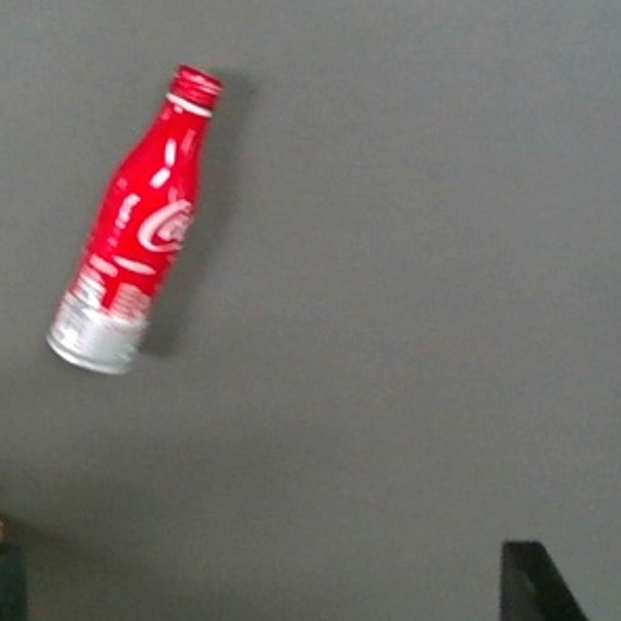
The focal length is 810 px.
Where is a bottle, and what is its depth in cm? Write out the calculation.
Position in the image: (143, 217)
Edges: (82, 366), (203, 74)
Size in the image = sqrt((203 - 82)^2 + (366 - 74)^2) = 316 px
Real size: about 18.5 cm
Distance from the camera = focal length * real size / size in the image = 810 * 18.5 / 316 = 47.4 cm
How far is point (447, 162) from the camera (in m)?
0.501
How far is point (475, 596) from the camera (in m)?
0.567
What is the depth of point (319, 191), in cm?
50.5
